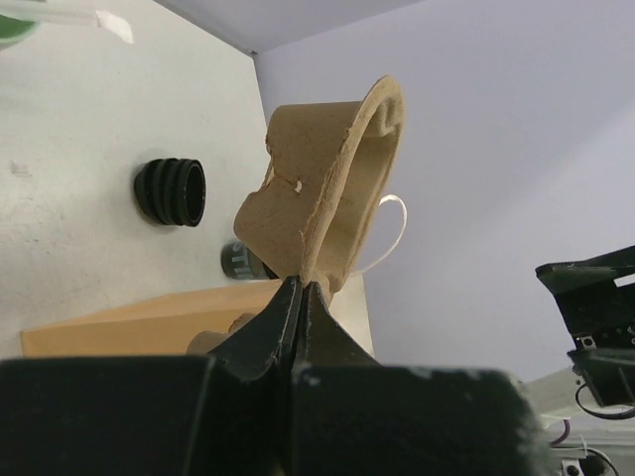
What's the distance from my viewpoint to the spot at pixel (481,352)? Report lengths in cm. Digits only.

94

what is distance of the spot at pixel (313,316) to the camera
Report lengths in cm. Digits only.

10

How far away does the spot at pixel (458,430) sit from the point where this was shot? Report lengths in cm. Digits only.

3

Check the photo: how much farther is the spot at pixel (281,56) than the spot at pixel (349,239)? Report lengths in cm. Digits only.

74

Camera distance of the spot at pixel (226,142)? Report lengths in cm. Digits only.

74

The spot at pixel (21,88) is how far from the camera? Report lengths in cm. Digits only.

38

